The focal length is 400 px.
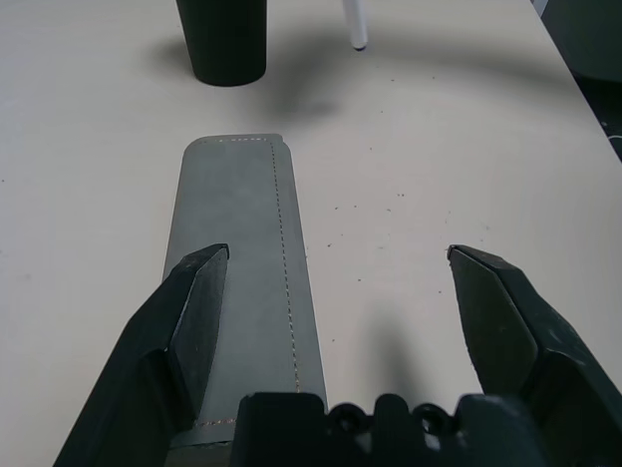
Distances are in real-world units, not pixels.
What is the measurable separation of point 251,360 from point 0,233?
0.512 ft

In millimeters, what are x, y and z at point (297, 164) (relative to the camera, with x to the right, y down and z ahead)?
(-8, -42, 241)

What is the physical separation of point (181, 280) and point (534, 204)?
0.666 feet

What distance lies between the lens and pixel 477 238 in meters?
0.200

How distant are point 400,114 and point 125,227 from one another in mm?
200

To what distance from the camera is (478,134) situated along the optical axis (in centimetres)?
27.1

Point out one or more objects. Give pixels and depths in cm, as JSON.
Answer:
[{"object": "black cup", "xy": [228, 39], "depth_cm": 28.3}]

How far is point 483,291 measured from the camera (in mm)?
100

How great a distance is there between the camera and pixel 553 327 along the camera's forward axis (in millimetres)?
80

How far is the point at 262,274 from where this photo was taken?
5.93 inches

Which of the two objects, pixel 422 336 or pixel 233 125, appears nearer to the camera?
pixel 422 336

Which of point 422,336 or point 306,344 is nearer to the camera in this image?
point 306,344

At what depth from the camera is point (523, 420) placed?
2.36 inches

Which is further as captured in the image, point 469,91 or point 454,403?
point 469,91

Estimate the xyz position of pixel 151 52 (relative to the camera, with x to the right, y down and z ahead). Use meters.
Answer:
(-0.142, -0.161, 0.348)

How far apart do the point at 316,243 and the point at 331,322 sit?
0.146ft

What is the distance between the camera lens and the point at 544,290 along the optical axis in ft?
0.586

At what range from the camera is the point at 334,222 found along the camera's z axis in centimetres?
20.6
